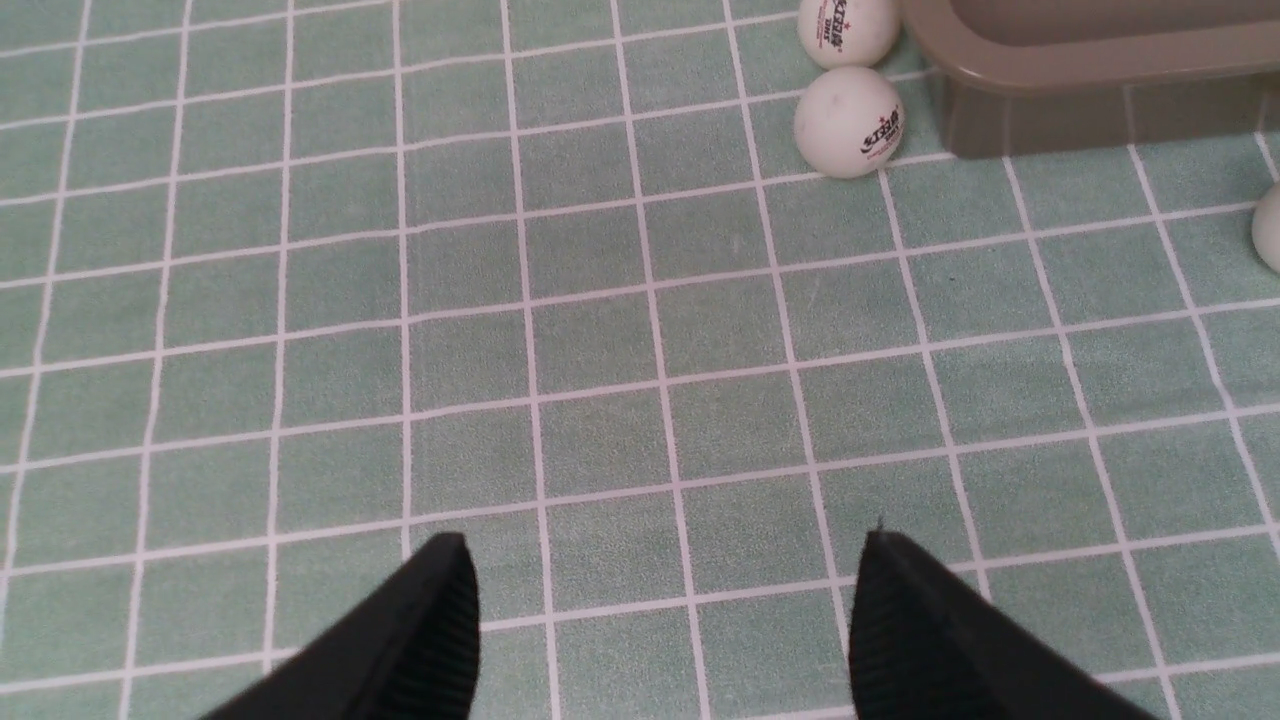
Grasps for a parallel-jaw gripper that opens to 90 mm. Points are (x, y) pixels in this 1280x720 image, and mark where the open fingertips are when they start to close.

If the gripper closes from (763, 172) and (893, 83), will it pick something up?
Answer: Yes

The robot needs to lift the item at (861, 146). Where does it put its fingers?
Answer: [[852, 56], [878, 229]]

